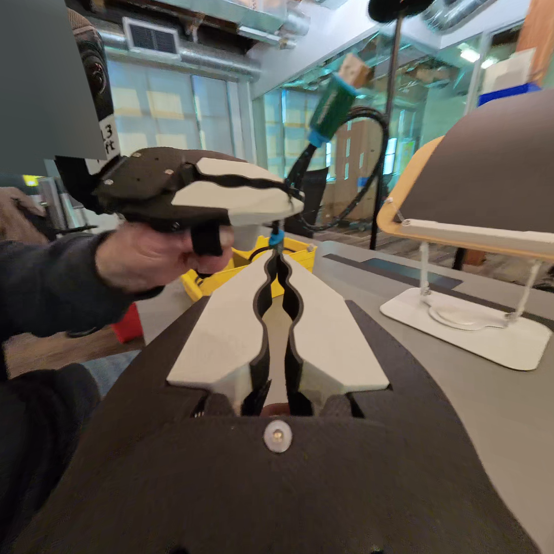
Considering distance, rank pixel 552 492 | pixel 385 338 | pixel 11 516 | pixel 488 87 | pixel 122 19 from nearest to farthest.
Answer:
1. pixel 385 338
2. pixel 11 516
3. pixel 552 492
4. pixel 488 87
5. pixel 122 19

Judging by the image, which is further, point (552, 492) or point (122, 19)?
point (122, 19)

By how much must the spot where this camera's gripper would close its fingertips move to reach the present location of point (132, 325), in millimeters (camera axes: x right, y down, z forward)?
(-929, 330, 1345)

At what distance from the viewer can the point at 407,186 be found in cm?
46.4

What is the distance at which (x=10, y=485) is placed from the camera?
0.553 feet

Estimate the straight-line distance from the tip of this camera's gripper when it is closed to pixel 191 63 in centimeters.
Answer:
510.2

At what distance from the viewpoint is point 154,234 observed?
0.596 ft

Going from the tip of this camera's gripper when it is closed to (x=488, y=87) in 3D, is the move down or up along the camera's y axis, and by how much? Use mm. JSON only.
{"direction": "up", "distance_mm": 1013}

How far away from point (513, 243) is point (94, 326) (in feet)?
1.773

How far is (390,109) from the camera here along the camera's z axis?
1657 mm

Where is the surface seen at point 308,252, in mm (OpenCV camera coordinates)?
(77, -58, 560)

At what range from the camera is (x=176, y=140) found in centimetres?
447.3

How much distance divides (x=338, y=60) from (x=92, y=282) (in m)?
5.358

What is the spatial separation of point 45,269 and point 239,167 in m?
0.227

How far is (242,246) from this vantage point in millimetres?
202

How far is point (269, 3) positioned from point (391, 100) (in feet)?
8.352

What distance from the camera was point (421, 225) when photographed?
1.279 ft

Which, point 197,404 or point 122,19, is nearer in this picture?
point 197,404

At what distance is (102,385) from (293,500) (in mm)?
403

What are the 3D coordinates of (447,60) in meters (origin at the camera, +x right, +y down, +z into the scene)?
(2.491, -3.159, 3.387)

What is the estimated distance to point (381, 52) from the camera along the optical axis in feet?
10.686

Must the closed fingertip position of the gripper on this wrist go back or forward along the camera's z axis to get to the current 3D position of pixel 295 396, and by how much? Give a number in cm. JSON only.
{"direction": "forward", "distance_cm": 14.1}

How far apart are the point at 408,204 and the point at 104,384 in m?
0.586

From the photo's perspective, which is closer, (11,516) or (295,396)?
(11,516)

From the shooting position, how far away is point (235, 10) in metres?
2.721

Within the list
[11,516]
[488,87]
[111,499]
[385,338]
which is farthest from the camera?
[488,87]

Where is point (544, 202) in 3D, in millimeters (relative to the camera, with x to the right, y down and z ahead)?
(359, -99, 312)
